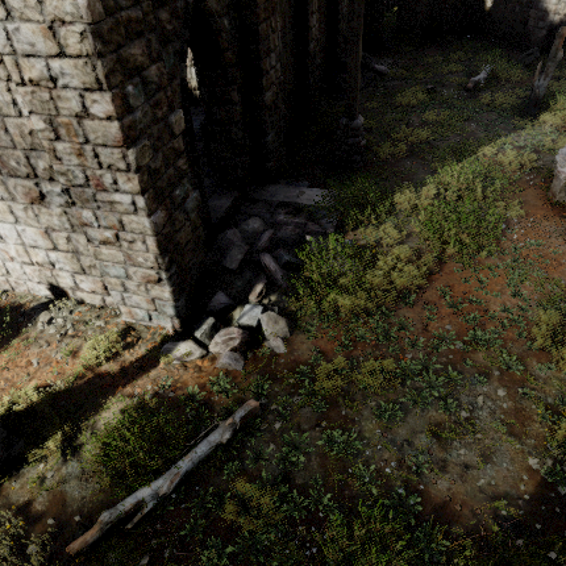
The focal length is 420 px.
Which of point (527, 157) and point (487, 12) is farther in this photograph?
point (487, 12)

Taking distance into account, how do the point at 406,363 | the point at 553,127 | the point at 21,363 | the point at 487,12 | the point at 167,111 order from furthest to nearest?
the point at 487,12 > the point at 553,127 > the point at 21,363 > the point at 406,363 > the point at 167,111

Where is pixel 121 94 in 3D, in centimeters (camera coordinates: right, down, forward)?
(-186, -219, 481)

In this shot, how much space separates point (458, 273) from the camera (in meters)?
7.67

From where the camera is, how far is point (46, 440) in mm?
6088

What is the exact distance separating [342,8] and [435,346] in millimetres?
15360

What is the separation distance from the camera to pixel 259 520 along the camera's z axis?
497 cm

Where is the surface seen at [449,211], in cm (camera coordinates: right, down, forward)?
(332, -144, 833)

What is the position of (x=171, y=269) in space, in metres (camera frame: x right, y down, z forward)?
(-1.72, -0.22, 6.52)

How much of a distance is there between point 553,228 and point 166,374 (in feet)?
25.9

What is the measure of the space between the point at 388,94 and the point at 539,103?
5.03 m

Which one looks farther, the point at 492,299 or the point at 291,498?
the point at 492,299

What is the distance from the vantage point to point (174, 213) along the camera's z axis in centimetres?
635

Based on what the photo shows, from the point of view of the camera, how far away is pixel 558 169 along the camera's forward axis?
8.93 m

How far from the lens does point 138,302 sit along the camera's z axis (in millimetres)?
7150

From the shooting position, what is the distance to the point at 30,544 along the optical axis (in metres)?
5.12

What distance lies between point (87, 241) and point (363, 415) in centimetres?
484

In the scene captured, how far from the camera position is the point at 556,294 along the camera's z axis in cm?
712

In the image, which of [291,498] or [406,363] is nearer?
[291,498]

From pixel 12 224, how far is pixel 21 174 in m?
1.30

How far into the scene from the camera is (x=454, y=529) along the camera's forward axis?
15.7 ft

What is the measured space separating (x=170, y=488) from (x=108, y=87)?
4.79 metres

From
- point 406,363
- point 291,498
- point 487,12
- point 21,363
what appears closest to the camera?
point 291,498
